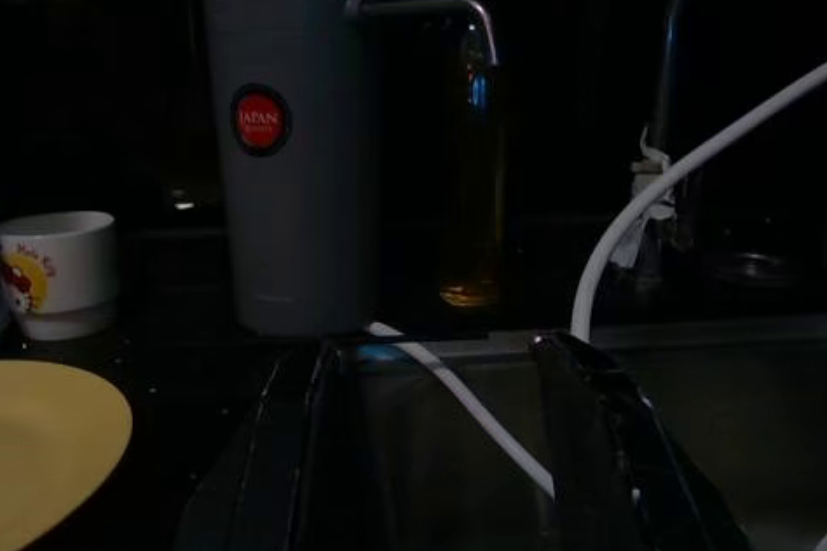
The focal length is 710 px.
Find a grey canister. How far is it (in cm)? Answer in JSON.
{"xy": [288, 58], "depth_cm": 45.8}
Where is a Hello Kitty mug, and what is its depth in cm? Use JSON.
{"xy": [56, 258], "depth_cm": 50.0}
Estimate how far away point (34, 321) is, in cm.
51.4
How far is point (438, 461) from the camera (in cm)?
53.4
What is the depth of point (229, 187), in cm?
51.0
